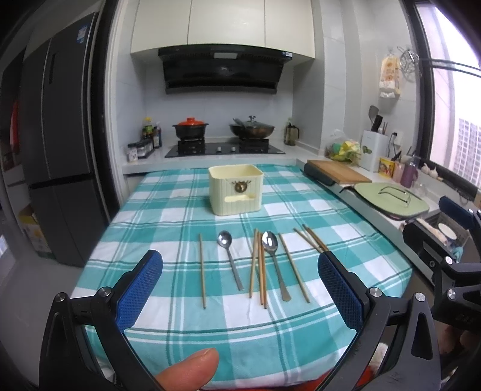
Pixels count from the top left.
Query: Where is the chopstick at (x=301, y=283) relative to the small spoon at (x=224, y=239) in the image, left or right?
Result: right
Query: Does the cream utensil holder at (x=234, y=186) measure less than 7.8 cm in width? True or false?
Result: False
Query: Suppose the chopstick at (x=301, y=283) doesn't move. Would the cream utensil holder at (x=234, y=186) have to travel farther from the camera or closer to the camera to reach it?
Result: closer
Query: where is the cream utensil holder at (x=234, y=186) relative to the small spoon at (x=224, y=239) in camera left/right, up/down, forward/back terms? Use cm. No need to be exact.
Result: right: 2; up: 14; forward: 9
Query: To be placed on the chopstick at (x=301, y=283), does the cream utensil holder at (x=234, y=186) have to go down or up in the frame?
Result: down
